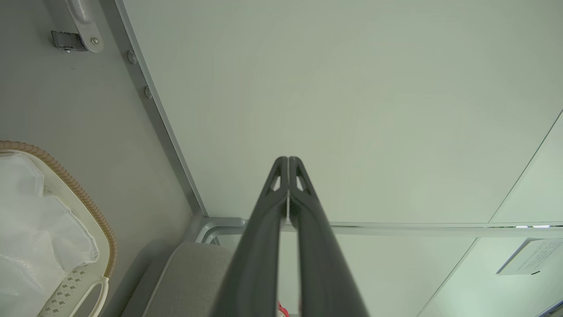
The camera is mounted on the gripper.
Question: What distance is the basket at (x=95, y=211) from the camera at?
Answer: about 35.6cm

